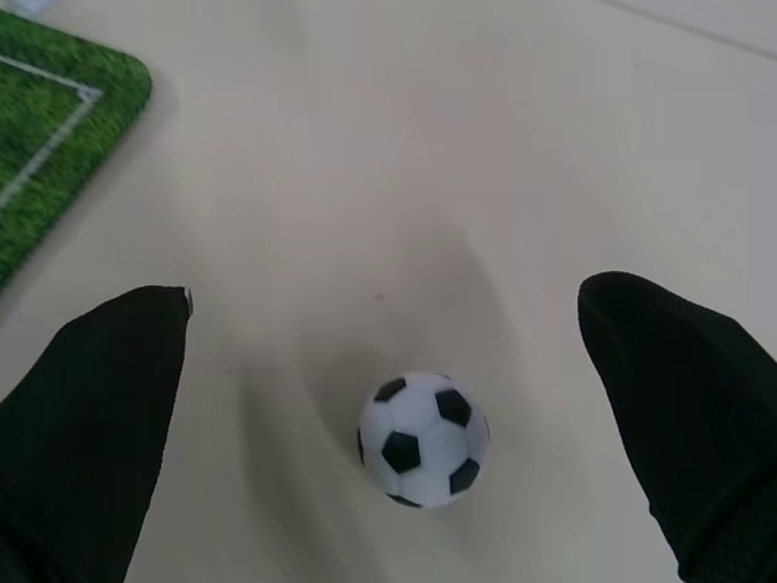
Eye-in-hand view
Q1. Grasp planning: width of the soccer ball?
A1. approximately 2.4 centimetres

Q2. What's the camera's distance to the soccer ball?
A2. approximately 10.1 centimetres

